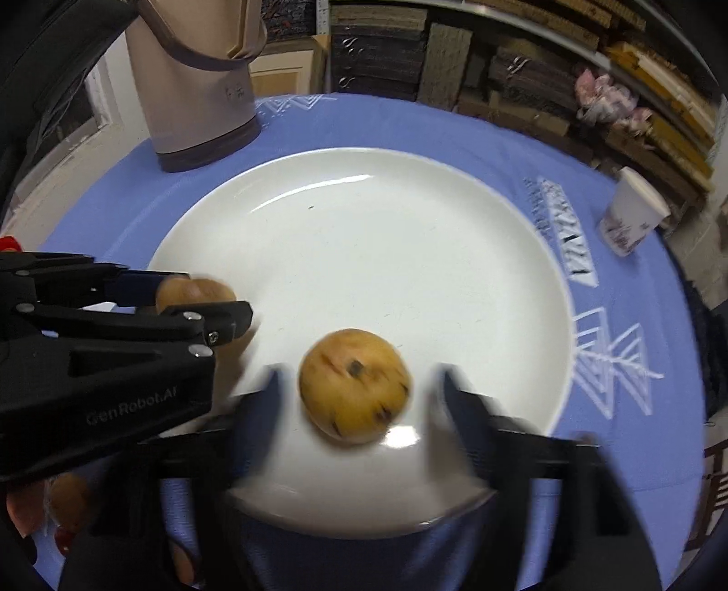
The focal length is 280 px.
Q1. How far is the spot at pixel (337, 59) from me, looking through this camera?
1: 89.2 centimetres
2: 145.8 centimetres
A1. 1

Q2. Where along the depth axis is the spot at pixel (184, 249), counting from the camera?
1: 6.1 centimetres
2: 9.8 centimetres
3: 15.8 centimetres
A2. 3

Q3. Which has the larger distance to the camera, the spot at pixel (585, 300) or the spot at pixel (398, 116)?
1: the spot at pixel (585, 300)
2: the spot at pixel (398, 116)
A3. 2

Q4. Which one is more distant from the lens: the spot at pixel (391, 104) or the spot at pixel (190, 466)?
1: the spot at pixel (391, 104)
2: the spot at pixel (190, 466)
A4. 1

